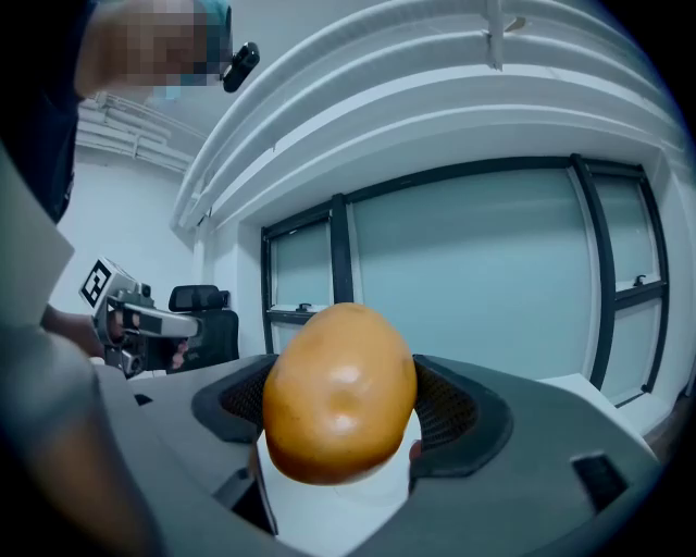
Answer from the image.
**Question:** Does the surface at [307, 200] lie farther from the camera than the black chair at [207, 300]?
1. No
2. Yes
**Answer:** 2

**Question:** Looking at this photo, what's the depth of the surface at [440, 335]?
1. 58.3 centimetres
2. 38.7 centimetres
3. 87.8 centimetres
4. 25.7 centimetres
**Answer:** 3

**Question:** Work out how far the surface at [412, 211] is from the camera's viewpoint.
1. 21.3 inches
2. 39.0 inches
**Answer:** 2

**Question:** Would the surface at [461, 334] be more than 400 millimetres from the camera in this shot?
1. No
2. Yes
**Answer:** 2

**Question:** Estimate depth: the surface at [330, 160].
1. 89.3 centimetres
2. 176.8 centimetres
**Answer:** 1

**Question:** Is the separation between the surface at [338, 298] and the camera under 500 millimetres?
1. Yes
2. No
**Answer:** 2

